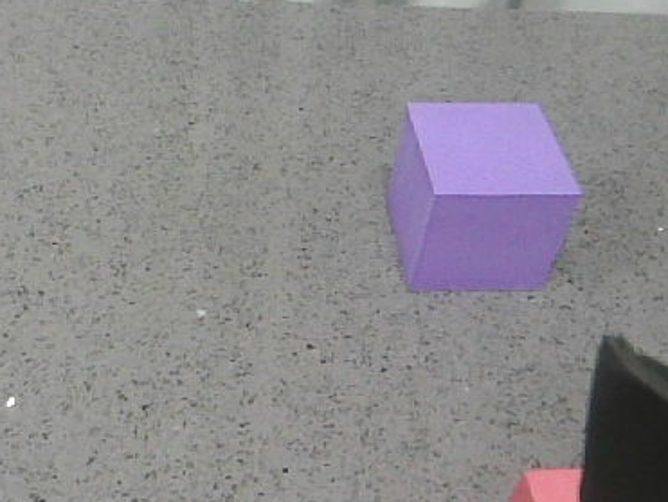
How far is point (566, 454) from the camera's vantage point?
1.144 feet

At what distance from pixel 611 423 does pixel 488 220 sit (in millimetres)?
278

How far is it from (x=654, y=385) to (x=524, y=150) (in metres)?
0.302

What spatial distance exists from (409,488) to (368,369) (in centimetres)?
5.3

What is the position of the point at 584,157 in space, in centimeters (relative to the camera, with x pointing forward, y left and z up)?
(48.0, -13.1, 5.0)

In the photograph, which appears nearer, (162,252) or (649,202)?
(162,252)

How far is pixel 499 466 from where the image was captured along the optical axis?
1.120ft

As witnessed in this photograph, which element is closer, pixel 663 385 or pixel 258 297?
pixel 663 385

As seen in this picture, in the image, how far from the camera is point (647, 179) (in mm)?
474

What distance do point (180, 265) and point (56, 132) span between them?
115mm

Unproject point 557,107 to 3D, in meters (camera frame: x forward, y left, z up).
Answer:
(0.510, -0.125, 0.082)

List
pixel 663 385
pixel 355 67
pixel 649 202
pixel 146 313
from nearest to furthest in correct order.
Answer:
pixel 663 385 → pixel 146 313 → pixel 649 202 → pixel 355 67

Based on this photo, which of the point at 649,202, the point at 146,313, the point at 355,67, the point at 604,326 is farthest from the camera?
the point at 355,67

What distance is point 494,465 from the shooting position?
0.342 meters

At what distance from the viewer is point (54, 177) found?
1.393ft

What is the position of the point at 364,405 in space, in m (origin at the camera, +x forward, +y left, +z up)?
(0.354, -0.012, -0.061)

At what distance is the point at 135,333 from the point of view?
365 mm

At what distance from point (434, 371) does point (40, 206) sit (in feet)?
0.648

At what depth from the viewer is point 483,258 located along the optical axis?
1.267 ft

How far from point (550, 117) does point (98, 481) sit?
316mm

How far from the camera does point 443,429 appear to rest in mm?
350

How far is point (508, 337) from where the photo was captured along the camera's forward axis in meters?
0.385

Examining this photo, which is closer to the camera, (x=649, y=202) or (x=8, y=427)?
(x=8, y=427)
